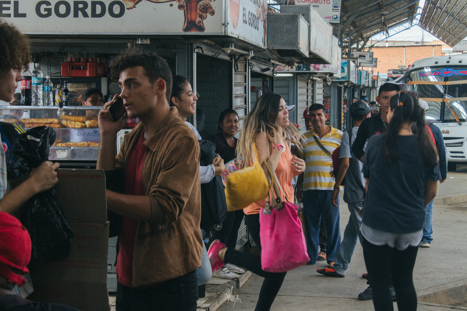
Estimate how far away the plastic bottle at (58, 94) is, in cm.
500.8
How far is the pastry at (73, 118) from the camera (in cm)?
434.4
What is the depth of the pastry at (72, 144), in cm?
439.8
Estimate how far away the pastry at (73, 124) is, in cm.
435.5
